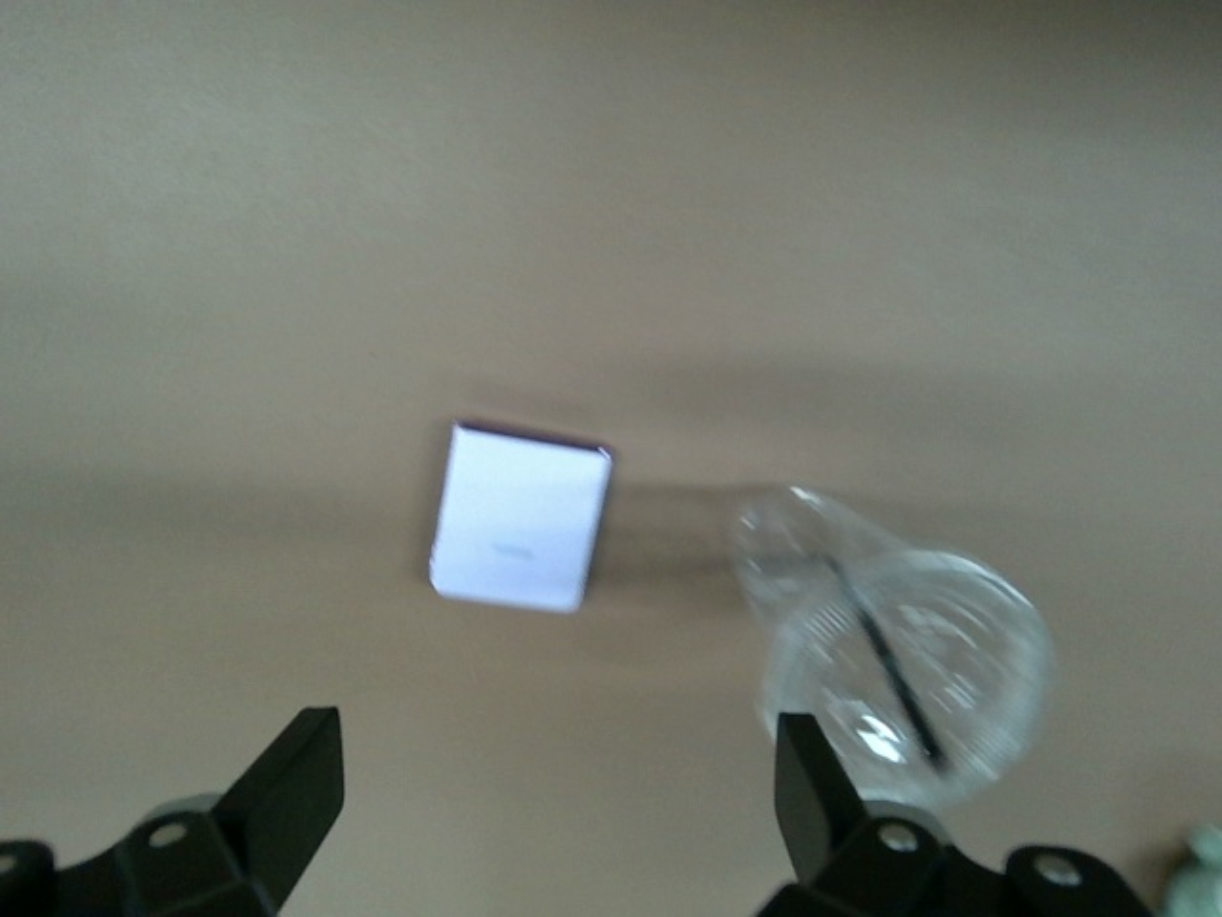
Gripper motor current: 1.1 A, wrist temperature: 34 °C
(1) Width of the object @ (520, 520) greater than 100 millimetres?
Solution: nope
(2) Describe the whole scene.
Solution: The view looks down on a plain tan surface with soft shadows across it. A flat, pale lavender rectangular item lies near the middle, and a transparent cup with a thin dark stick is to its right. Black gripper fingers reach in from the bottom, and part of a pale green object shows in the bottom right corner.
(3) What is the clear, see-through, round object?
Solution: A clear cup
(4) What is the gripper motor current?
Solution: 1.1 A
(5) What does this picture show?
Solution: A robot gripper's two black fingers are over a tan surface holding a small pale rectangular object and a clear cup with a dark stick in it.
